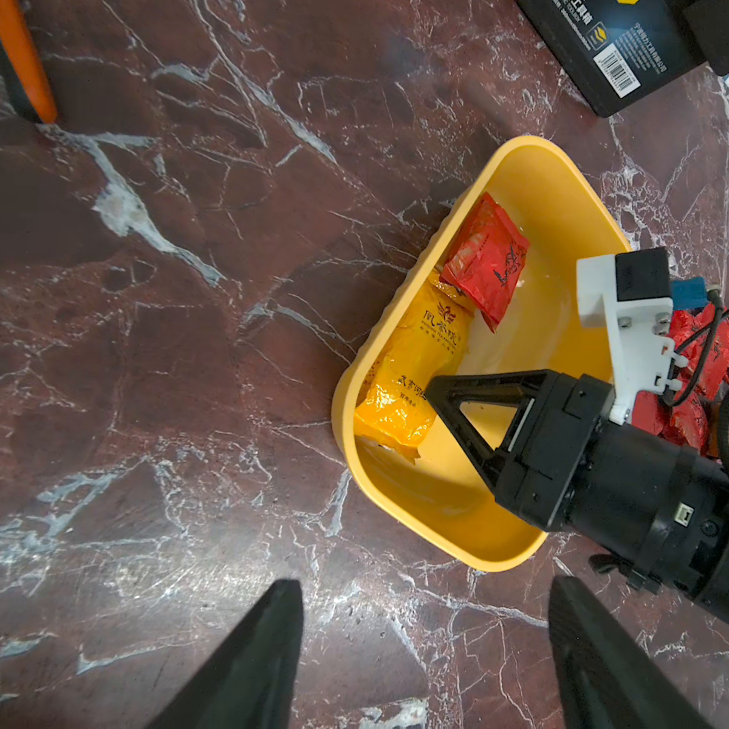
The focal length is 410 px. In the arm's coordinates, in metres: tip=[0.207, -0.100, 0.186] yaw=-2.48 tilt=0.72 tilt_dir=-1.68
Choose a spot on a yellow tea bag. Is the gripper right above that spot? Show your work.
Yellow tea bag: pixel (423, 350)
Spot straight below the gripper: (270, 460)
Gap right in the image ≈ 0.084 m
Gap up in the image ≈ 0.061 m
Image right, in the arm's axes = (cos(yaw), sin(yaw)) = (cos(-2.48), sin(-2.48)) = (-0.789, -0.614)
Image up, in the arm's axes = (-sin(yaw), cos(yaw)) = (0.614, -0.789)
Move = gap right · image right + gap up · image up = 0.084 · (-0.789, -0.614) + 0.061 · (0.614, -0.789) = (-0.029, -0.100) m
Goal = tip + move = (0.207, -0.100) + (-0.029, -0.100) = (0.178, -0.200) m
Distance to move = √((-0.029)² + (-0.100)²) = 0.104 m
Lined up (within 0.02 m)? 0.104 ≥ 0.02, so no
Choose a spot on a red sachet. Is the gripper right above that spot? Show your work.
Red sachet: pixel (488, 259)
Spot straight below the gripper: (270, 460)
Gap right in the image ≈ 0.135 m
Gap up in the image ≈ 0.122 m
Image right, in the arm's axes = (cos(yaw), sin(yaw)) = (cos(-2.48), sin(-2.48)) = (-0.789, -0.614)
Image up, in the arm's axes = (-sin(yaw), cos(yaw)) = (0.614, -0.789)
Move = gap right · image right + gap up · image up = 0.135 · (-0.789, -0.614) + 0.122 · (0.614, -0.789) = (-0.032, -0.179) m
Goal = tip + move = (0.207, -0.100) + (-0.032, -0.179) = (0.175, -0.279) m
Distance to move = √((-0.032)² + (-0.179)²) = 0.182 m
Lined up (within 0.02 m)? 0.182 ≥ 0.02, so no
